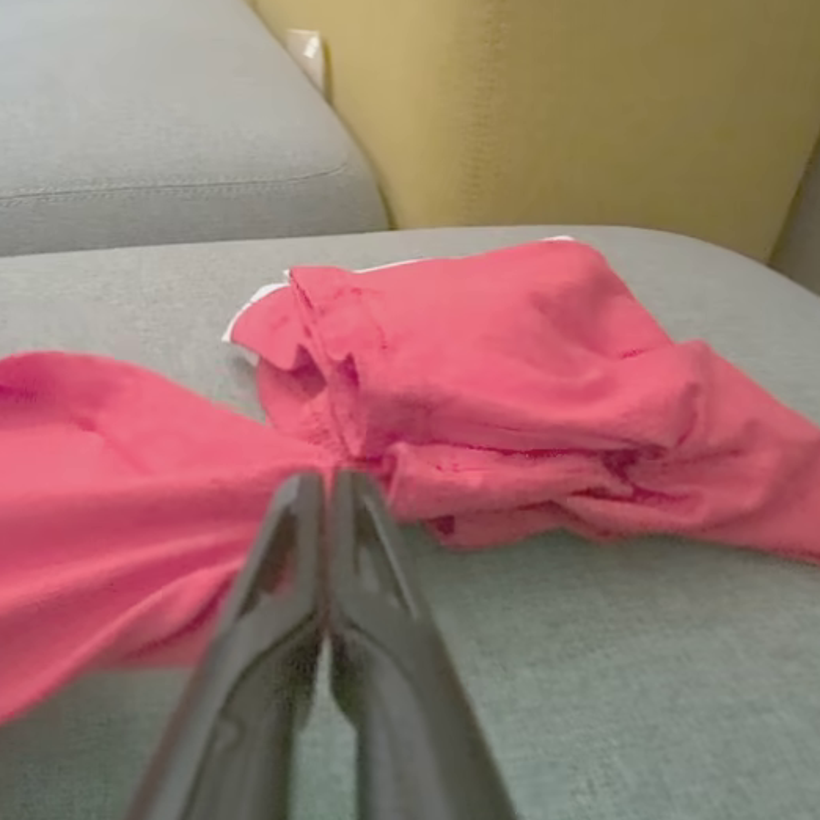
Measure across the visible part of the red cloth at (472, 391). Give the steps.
True size ≈ 16.6 cm
Edge pixels: (260, 381), (784, 406)
Size in the image = √((784 - 260)² + (406 - 381)²) = 525 px
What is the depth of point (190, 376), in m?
0.288
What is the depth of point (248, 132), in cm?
63.5
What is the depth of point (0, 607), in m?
0.143
